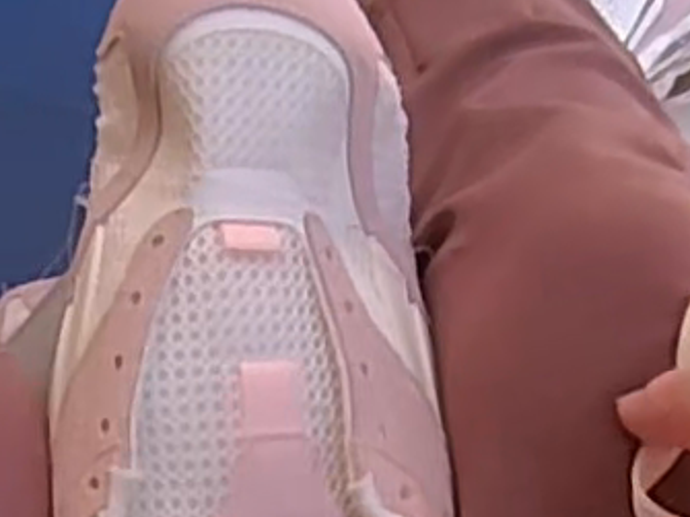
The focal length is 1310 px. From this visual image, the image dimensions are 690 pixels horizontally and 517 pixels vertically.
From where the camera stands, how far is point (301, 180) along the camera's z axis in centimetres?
34.2

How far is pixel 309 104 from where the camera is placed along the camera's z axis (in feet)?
1.121

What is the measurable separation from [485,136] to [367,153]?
55mm

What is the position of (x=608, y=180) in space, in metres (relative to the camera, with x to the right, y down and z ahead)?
(0.070, -0.020, 0.358)

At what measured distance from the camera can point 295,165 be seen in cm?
33.9

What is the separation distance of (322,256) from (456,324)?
0.158 ft

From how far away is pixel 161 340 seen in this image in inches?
12.60

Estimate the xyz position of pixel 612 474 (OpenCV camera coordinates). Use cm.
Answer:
(6.6, 5.3, 32.4)

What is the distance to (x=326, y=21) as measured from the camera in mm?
348

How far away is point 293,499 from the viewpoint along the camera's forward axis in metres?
0.321

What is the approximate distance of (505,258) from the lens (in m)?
0.360

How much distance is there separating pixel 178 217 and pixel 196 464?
0.207ft

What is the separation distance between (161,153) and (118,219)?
0.022m

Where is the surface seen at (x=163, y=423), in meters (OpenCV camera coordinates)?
(-0.045, 0.041, 0.317)

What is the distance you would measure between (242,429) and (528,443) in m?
0.076

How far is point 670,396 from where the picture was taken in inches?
11.76

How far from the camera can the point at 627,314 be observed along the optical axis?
33.6 cm

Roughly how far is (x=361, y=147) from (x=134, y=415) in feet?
0.335
